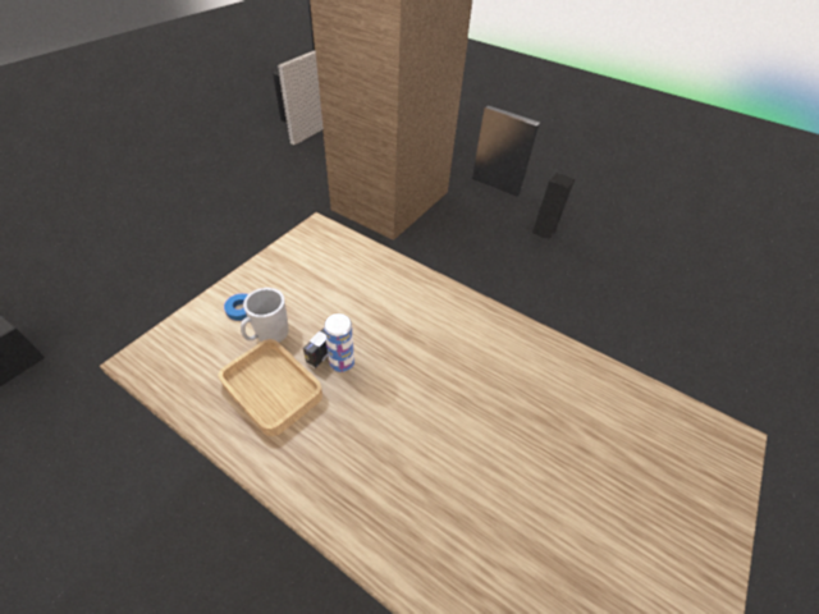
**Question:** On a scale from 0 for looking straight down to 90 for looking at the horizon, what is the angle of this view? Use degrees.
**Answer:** 42

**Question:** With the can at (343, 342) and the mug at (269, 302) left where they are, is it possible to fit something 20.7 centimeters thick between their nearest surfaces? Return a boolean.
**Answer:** False

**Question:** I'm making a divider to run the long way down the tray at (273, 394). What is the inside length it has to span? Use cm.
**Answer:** 16.7

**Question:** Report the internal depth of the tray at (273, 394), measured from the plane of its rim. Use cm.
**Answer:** 2.4

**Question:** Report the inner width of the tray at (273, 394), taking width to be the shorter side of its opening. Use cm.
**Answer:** 12.0

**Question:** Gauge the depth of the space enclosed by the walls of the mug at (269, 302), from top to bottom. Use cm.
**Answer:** 9.2

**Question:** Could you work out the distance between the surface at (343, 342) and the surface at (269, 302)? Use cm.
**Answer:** 23.1

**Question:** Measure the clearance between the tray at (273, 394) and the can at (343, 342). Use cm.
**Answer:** 4.8

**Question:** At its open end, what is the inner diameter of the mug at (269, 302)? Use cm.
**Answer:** 7.3

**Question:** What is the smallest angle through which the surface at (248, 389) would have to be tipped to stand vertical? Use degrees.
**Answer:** 90

